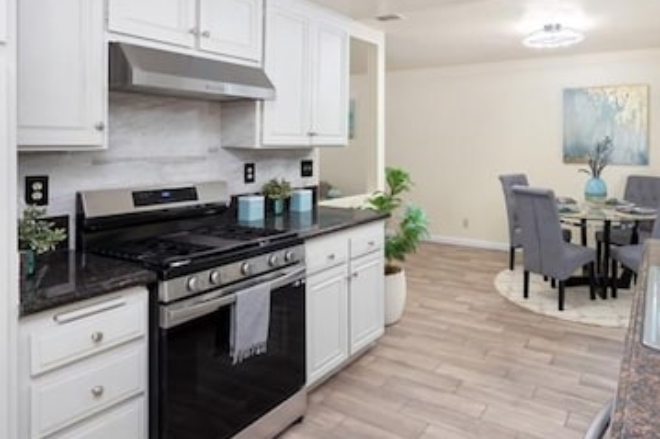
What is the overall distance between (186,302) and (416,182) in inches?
195

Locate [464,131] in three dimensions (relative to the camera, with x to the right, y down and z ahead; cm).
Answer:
(185, -121, 584)

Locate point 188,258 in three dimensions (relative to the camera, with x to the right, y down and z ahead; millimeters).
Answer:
(-505, 126, 1844)

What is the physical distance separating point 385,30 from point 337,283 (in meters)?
2.45

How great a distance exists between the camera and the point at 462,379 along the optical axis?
272cm

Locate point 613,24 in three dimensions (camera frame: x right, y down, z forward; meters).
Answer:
(2.52, -1.72, 3.51)

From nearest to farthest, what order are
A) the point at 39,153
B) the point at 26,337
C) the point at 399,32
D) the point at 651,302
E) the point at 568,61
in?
the point at 651,302, the point at 26,337, the point at 39,153, the point at 399,32, the point at 568,61

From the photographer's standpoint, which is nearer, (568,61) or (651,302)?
(651,302)

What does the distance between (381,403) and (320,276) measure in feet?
2.44

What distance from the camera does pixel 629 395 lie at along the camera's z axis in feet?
2.89

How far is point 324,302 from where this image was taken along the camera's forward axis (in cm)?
259

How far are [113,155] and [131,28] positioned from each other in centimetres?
61

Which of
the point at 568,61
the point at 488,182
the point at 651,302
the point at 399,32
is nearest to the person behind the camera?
the point at 651,302

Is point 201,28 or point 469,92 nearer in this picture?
point 201,28

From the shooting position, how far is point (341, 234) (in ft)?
8.73

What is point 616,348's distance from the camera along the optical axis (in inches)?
116

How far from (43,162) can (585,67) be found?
17.0ft

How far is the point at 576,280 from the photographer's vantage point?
4.06m

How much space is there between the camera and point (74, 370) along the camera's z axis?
5.53 feet

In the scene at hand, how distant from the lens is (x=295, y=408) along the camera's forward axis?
2383mm

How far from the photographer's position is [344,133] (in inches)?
127

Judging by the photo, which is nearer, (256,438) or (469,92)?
(256,438)

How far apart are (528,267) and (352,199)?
1.66m
